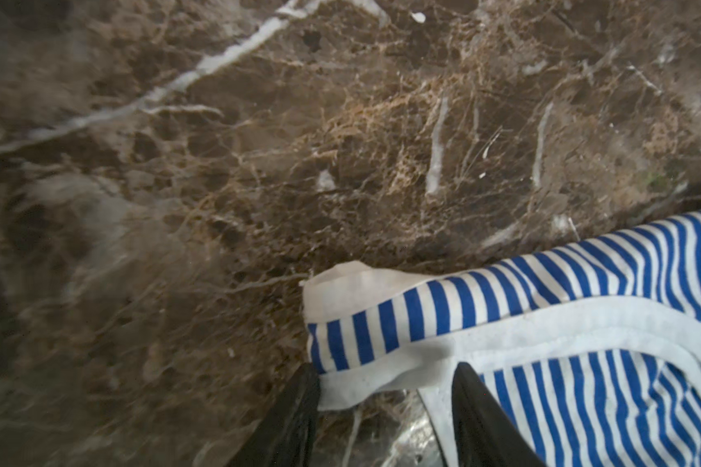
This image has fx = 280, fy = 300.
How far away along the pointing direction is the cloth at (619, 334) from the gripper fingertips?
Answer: 0.021 m
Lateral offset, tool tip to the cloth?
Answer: 0.099 m right
